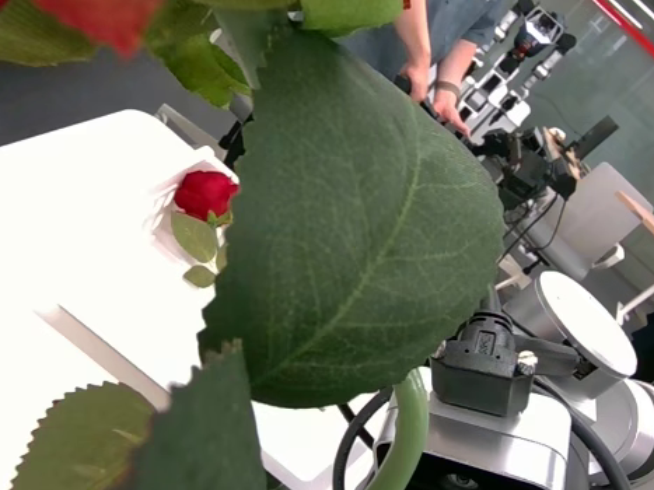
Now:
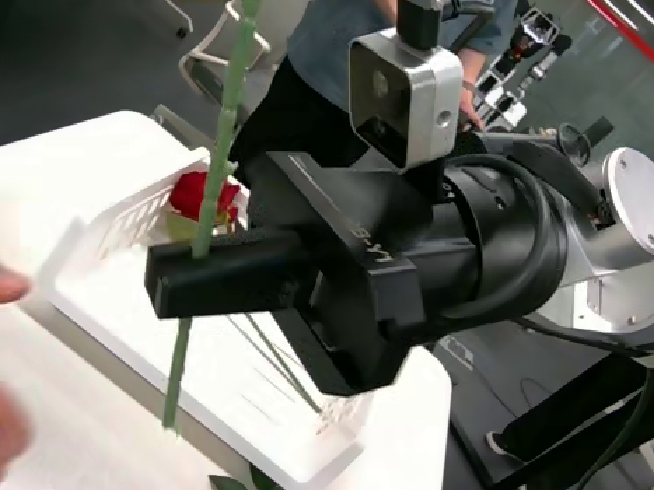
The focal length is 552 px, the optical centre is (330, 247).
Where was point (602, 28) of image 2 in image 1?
[607, 27]
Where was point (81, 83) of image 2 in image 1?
[86, 82]
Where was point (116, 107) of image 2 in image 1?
[121, 106]
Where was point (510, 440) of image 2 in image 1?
hidden
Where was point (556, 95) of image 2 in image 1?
[560, 95]
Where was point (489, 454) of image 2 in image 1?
hidden
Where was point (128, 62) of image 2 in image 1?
[132, 61]
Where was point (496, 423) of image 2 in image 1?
hidden
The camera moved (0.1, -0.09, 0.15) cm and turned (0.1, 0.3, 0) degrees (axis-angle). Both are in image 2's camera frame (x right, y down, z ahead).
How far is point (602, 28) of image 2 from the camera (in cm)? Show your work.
Match in image 1: (607, 27)
Lens distortion: small
Without the rotation = (607, 27) rotated by (-0.1, -0.3, 0) degrees = (603, 29)
Disparity in x = 603 - 602 = 1 px, too small to triangulate
Estimated depth: about 370.7 cm
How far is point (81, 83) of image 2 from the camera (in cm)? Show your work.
Match in image 1: (86, 82)
Lens distortion: small
Without the rotation = (86, 82) rotated by (-0.1, -0.3, 0) degrees = (83, 83)
Disparity in x = 83 - 81 = 2 px, too small to triangulate
Estimated depth: about 224.2 cm
